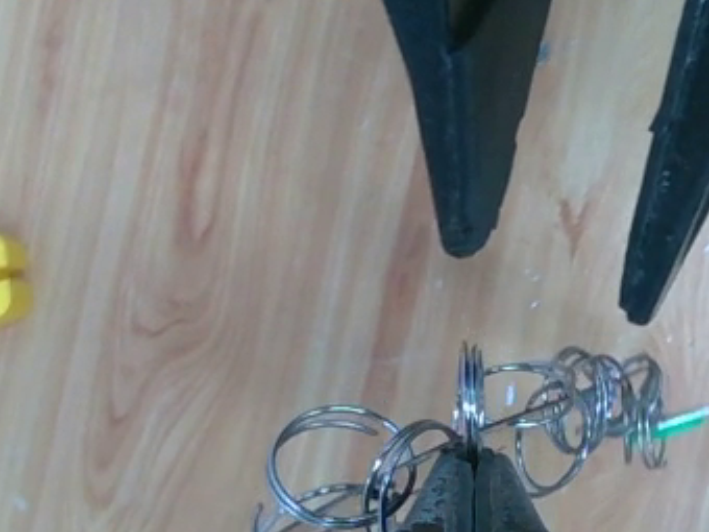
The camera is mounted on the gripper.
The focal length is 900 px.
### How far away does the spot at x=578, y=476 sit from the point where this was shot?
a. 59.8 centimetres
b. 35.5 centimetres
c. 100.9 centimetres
b

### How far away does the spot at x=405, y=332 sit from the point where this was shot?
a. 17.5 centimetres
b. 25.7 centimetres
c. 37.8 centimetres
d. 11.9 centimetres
c

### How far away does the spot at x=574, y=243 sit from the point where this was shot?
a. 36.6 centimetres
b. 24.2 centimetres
a

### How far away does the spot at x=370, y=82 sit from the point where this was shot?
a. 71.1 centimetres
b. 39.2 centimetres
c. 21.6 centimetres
b

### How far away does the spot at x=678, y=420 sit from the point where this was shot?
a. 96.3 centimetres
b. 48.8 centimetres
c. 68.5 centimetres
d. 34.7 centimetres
d

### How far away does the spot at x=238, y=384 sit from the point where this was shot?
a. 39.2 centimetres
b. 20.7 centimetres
a

